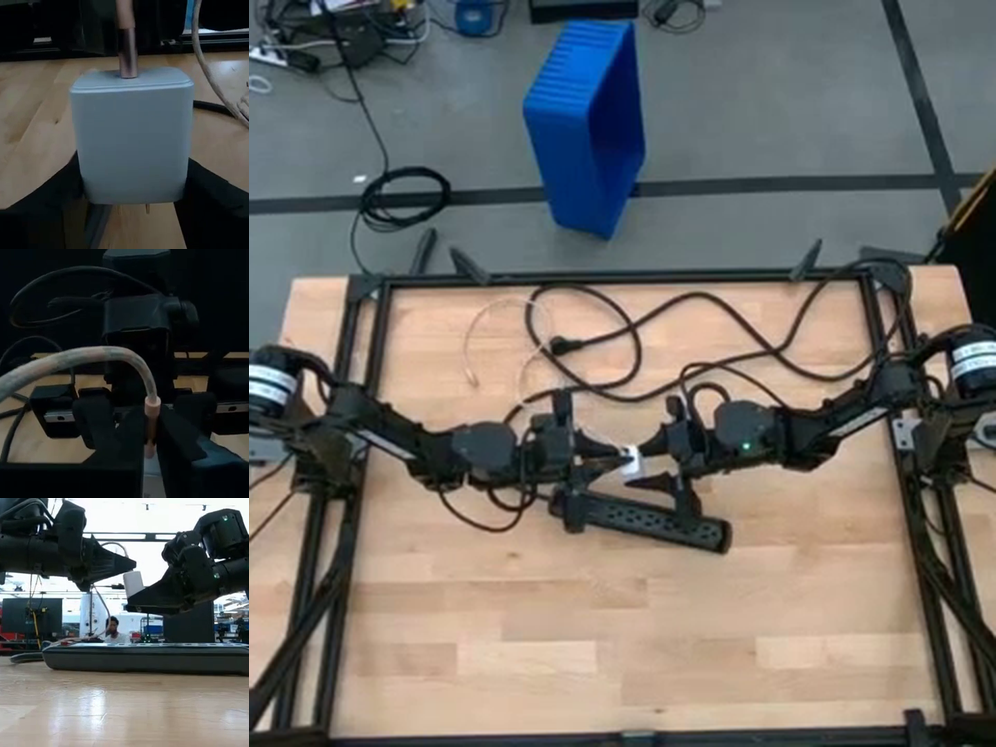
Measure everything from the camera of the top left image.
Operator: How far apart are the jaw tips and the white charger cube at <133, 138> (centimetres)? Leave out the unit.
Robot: 4
